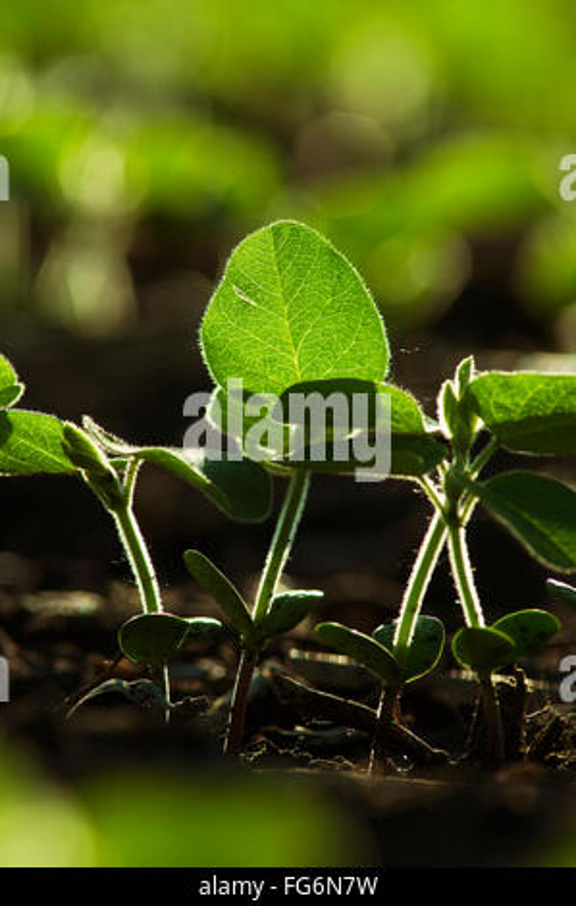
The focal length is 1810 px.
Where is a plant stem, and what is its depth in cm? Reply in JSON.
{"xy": [264, 600], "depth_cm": 36.8}
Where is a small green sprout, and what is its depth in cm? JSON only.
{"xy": [286, 357], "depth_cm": 35.4}
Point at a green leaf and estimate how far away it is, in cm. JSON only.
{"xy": [291, 315], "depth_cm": 35.1}
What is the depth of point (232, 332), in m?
0.353
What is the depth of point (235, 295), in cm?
35.1
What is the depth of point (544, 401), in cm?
33.9
